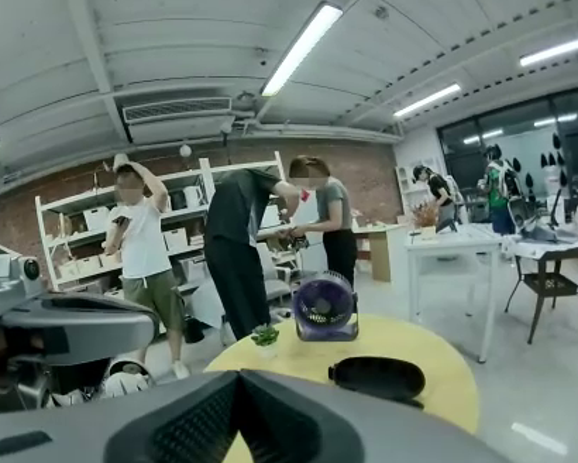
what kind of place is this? It's an indoor workshop or office space with shelves, desks and a brick wall.
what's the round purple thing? a small desk fan
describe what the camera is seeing A wide-angle view over a gripper shows a round yellow table with a purple fan, a small potted plant and a black case, with several people standing around a bright room with shelves and white desks.
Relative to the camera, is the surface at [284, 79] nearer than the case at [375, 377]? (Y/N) N
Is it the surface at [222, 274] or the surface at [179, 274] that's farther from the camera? The surface at [179, 274]
